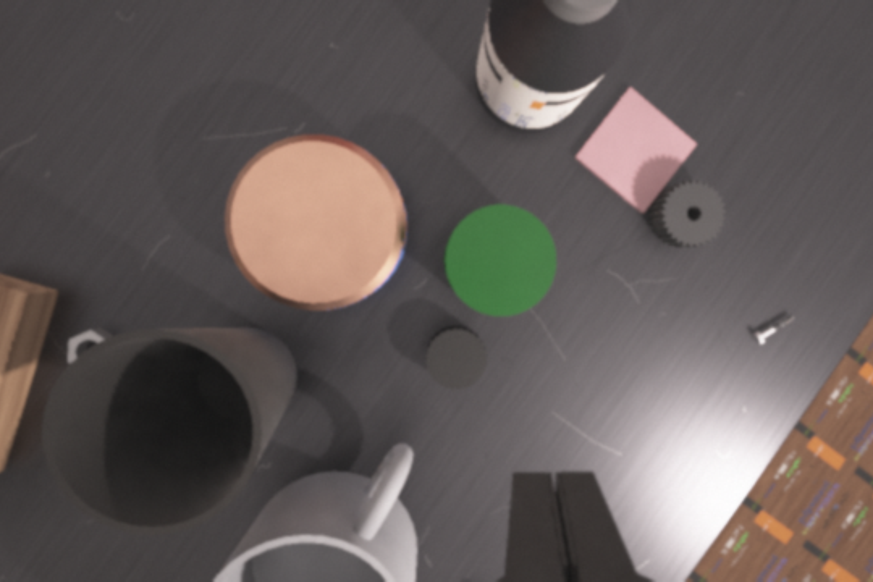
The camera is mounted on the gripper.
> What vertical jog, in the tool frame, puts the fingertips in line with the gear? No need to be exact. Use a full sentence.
Aligning the fingers with the gear, as seen in the wrist camera, takes a vertical move of 3 centimeters up.
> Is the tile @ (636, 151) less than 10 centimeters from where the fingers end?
No
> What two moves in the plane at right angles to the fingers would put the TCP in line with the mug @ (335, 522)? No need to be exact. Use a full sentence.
Lining up the fingers on the mug @ (335, 522) means moving them 8 centimeters to the left and 9 centimeters down.
